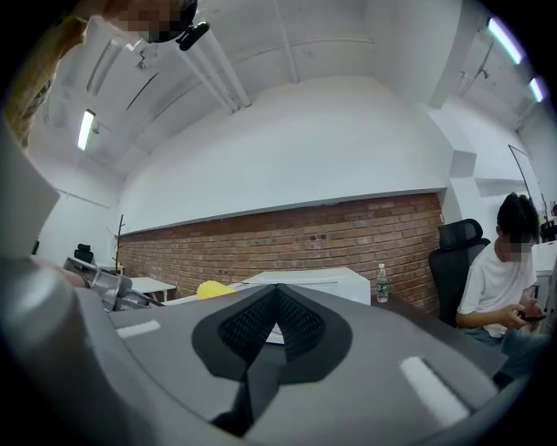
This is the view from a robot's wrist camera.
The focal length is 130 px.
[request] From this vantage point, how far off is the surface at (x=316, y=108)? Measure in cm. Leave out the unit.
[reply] 97.8
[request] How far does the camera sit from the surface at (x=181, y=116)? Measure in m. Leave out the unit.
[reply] 1.454
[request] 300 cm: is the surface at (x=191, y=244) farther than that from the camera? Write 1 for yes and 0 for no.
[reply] 0
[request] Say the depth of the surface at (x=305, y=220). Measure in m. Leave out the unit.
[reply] 0.931
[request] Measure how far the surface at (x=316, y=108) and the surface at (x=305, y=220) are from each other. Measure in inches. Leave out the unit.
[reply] 41.6
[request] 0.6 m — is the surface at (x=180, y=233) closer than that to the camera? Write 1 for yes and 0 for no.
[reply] 0
